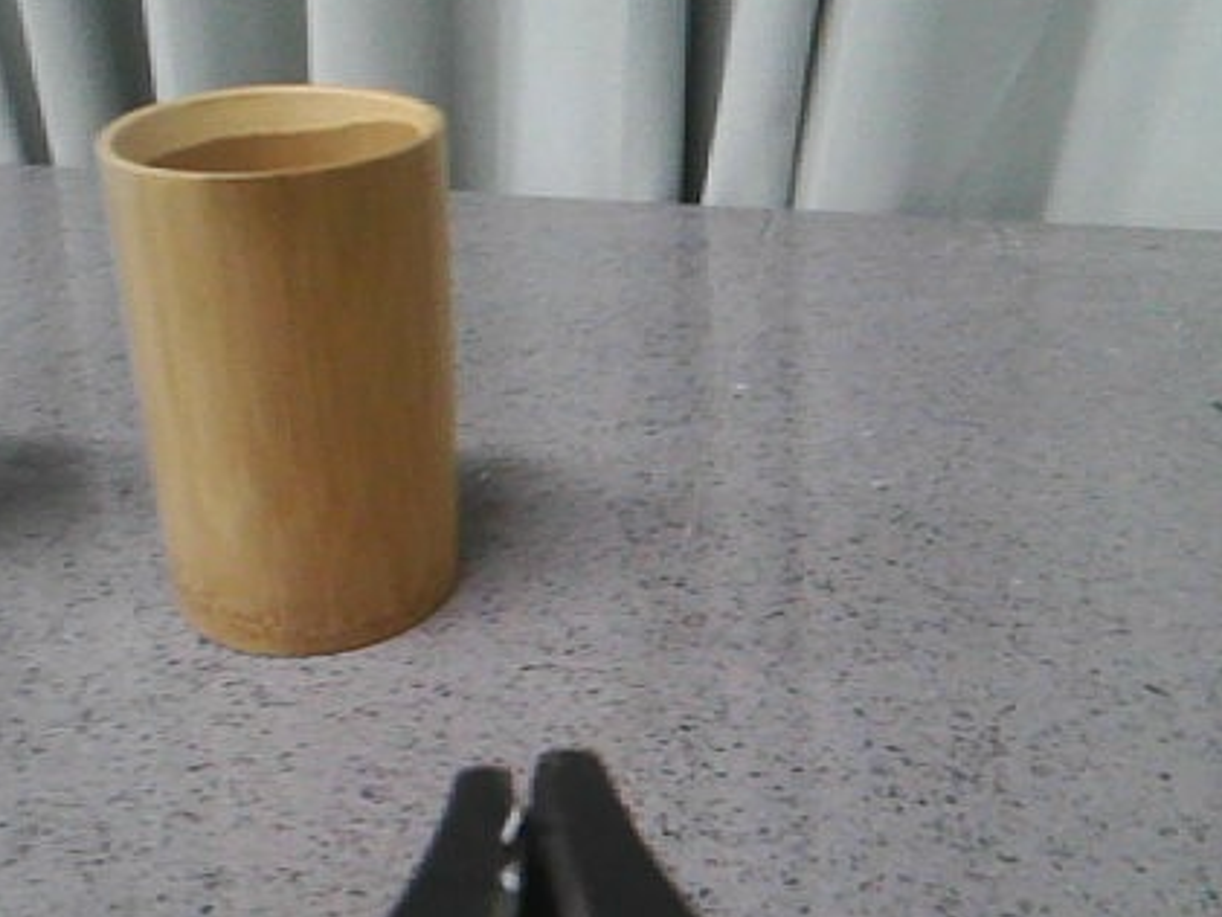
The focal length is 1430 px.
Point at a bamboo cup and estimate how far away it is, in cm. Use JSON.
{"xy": [274, 207], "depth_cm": 31.2}
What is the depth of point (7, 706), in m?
0.355
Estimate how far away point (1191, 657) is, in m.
0.366
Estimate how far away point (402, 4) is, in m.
0.700
